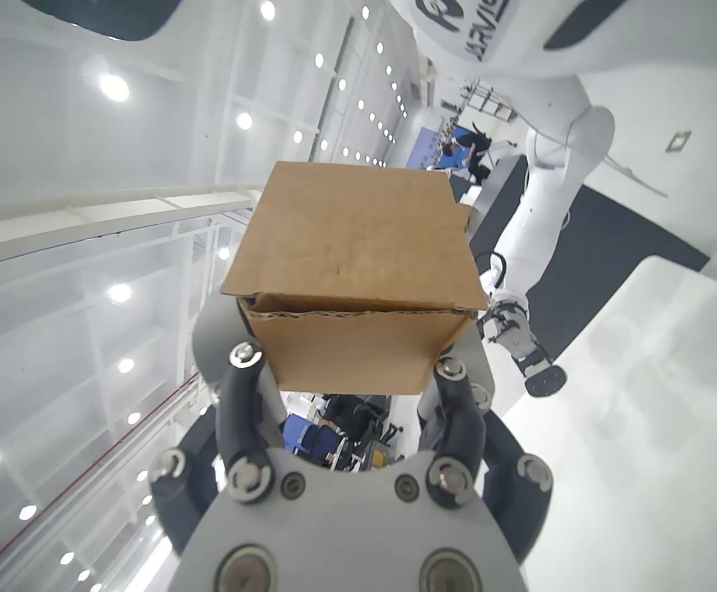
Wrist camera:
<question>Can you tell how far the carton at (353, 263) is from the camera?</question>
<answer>0.09 meters</answer>
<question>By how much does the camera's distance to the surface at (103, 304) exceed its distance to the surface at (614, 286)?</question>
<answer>4.19 meters</answer>
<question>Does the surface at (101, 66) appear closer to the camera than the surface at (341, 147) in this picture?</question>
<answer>yep</answer>
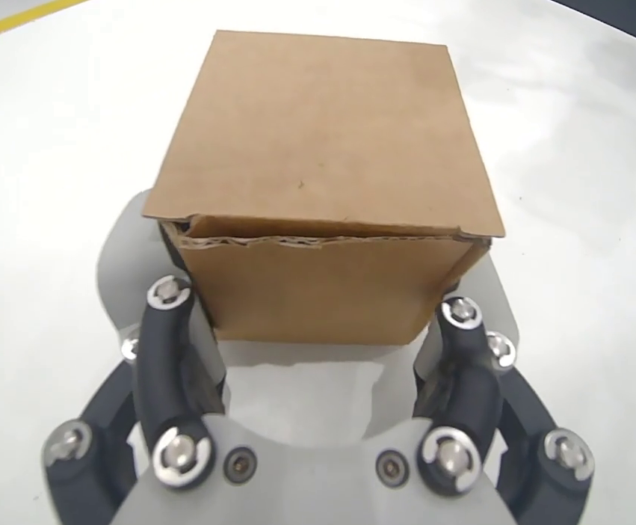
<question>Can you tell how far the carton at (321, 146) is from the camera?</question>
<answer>0.09 meters</answer>
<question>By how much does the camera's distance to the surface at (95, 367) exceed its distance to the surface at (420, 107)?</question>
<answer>0.04 meters</answer>
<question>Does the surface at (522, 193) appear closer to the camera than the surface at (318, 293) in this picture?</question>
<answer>nope</answer>
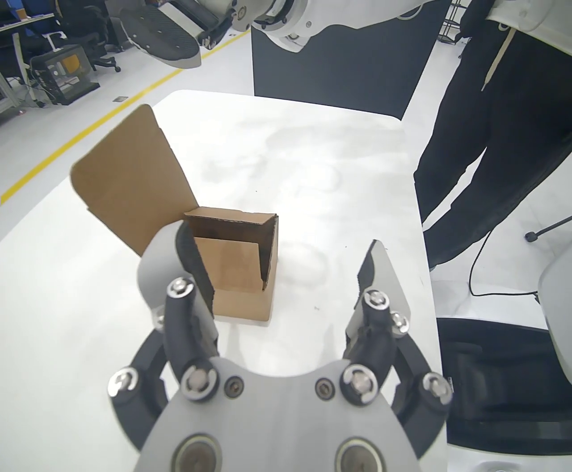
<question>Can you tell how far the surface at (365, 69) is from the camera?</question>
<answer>0.87 meters</answer>
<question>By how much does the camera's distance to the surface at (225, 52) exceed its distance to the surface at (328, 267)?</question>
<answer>2.64 meters</answer>
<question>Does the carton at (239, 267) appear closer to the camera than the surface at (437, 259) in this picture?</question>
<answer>yep</answer>
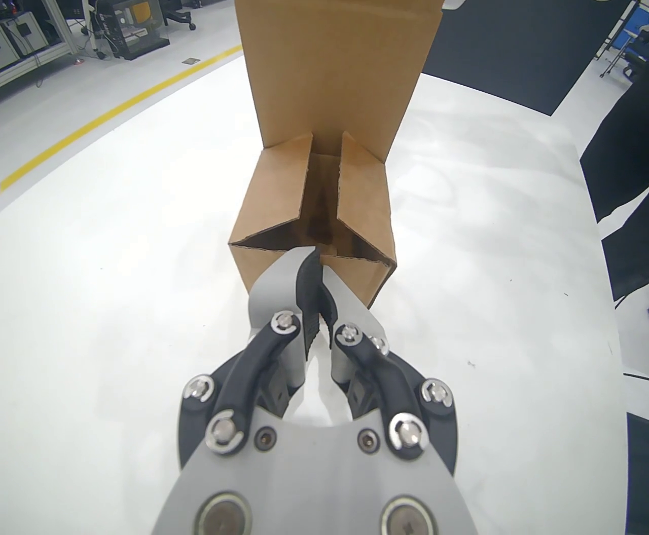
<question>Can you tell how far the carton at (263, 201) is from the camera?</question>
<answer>0.13 meters</answer>
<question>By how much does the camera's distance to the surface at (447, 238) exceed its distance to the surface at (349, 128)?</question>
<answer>0.08 meters</answer>
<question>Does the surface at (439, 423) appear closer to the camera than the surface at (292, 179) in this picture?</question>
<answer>yep</answer>
